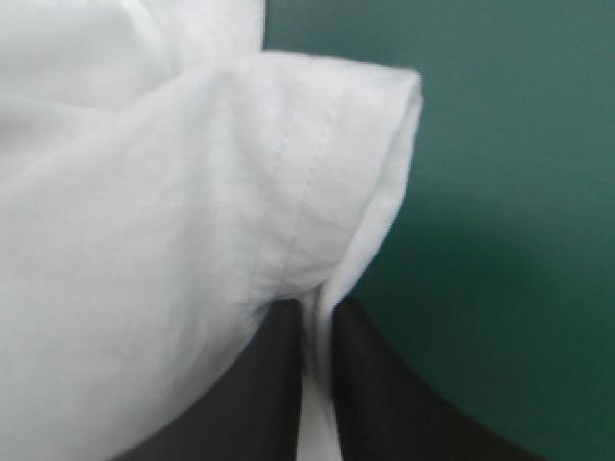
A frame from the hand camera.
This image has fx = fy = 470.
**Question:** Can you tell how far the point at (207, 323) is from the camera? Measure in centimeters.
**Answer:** 12.2 centimetres

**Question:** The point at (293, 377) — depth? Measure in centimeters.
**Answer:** 9.9 centimetres

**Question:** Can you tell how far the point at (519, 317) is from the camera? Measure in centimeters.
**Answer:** 11.9 centimetres

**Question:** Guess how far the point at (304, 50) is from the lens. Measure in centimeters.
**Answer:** 10.3 centimetres

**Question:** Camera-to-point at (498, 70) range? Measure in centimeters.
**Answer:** 10.1 centimetres

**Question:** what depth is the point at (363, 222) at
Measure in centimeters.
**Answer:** 10.9 centimetres

